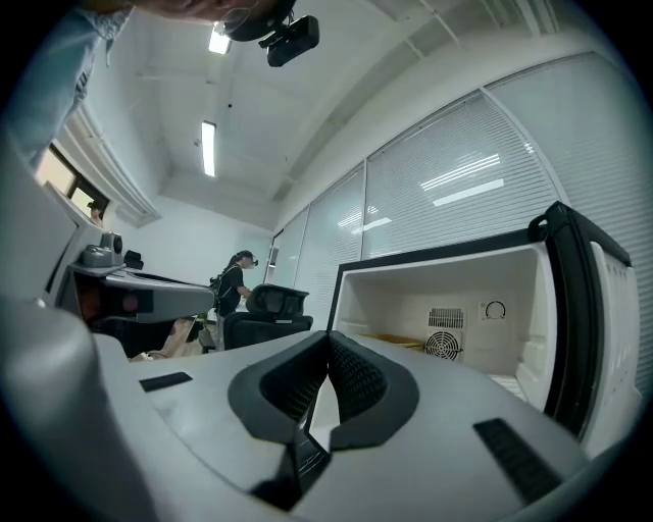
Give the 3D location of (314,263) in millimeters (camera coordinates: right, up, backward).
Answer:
(-139, -44, -1583)

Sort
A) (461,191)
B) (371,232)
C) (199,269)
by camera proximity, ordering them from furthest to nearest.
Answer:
(199,269), (371,232), (461,191)

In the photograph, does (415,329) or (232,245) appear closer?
(415,329)

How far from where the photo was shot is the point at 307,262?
1.728 m

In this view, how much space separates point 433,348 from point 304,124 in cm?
270.0

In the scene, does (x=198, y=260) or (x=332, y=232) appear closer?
(x=332, y=232)

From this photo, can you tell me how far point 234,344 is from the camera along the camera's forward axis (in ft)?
2.012

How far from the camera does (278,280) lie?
2.537m

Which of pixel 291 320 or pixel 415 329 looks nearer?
pixel 415 329

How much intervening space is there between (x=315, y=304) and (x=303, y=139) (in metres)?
2.375

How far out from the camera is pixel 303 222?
2.144 metres

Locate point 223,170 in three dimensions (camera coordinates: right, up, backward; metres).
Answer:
(-2.258, 1.922, -2.696)

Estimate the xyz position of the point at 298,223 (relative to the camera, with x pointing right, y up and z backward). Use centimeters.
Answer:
(-45.9, 54.9, -231.8)

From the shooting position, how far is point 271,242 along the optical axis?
358.5 centimetres

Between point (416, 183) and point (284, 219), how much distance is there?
267.5 cm

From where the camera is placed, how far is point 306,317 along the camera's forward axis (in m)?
0.909

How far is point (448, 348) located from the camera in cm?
29.6

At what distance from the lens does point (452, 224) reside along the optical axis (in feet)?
1.952

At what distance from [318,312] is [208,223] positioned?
3283 millimetres

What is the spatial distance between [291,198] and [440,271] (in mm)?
3201

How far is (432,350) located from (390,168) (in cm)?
114.2

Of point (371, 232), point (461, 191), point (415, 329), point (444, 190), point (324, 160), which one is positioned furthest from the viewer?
point (324, 160)

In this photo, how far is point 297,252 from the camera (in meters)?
2.061
